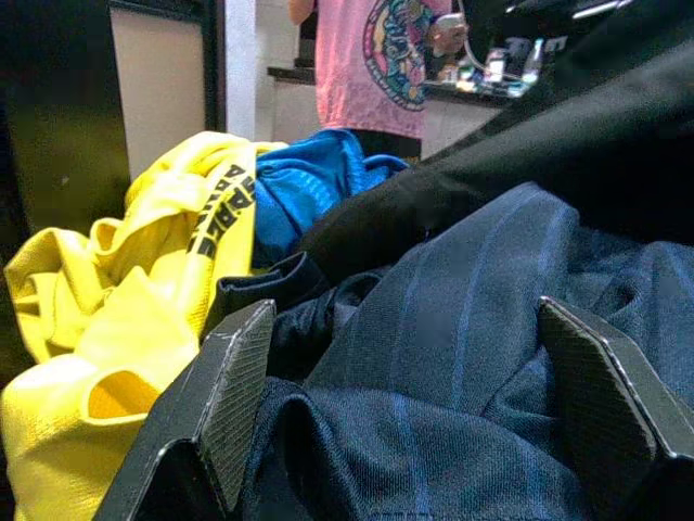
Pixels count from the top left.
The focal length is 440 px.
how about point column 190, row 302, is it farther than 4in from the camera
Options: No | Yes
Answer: Yes
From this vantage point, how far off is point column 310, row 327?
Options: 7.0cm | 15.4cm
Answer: 15.4cm
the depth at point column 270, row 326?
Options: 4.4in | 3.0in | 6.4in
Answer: 4.4in
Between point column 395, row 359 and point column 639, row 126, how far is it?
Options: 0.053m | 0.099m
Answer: 0.099m
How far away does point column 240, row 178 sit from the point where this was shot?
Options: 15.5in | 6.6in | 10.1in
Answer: 10.1in
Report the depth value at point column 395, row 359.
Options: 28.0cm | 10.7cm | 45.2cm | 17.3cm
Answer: 10.7cm
